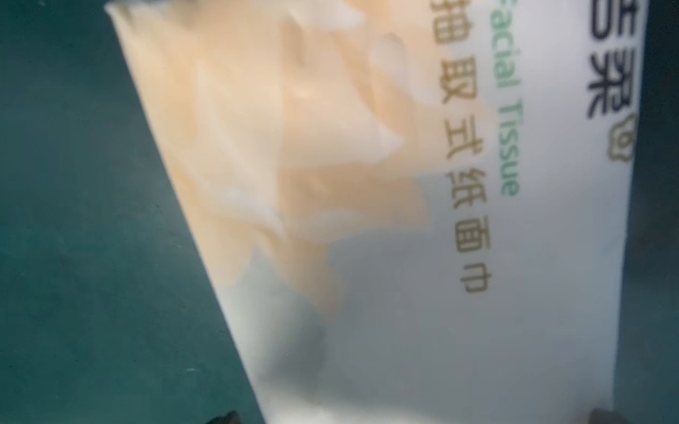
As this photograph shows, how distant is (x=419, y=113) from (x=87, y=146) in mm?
129

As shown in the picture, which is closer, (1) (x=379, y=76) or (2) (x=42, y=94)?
(1) (x=379, y=76)

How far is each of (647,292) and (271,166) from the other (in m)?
0.12

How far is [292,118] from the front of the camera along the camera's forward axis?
77 mm

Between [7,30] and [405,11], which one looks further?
[7,30]

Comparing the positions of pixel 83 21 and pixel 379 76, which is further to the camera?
pixel 83 21

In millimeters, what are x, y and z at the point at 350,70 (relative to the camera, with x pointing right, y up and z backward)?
(3, 25, -72)

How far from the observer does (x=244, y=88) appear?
77mm

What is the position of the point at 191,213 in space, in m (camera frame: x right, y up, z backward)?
(-0.033, -0.001, -0.091)

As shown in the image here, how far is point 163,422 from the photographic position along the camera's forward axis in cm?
19.4

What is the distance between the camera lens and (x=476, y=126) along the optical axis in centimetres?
6.9

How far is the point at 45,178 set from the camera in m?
0.16

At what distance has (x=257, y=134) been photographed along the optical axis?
8.0 centimetres

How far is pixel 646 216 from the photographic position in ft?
0.33

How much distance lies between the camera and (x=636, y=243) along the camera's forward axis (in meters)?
0.10

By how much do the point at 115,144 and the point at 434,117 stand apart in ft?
0.40

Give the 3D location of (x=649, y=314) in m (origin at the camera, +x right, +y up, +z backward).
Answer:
(0.108, -0.033, -0.107)

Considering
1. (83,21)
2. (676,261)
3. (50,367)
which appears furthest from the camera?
(50,367)

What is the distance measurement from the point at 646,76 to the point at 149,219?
17.1 centimetres

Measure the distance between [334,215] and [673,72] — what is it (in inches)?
3.92

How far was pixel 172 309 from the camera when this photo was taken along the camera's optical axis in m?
0.17

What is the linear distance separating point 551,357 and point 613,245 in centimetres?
2.9

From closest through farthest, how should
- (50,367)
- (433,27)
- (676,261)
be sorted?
(433,27) → (676,261) → (50,367)
